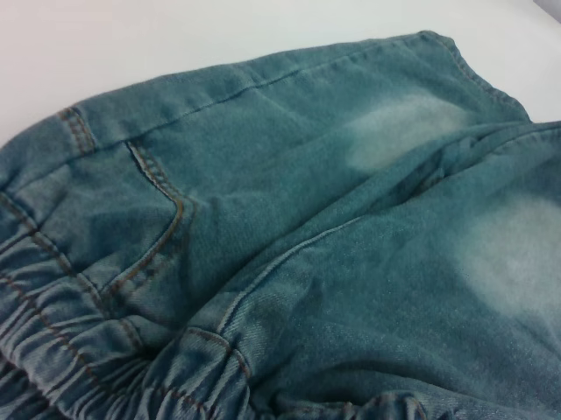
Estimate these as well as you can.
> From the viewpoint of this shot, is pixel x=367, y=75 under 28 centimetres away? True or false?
false
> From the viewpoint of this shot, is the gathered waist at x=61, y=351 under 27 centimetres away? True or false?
true
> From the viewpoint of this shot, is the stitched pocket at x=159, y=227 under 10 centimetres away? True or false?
false
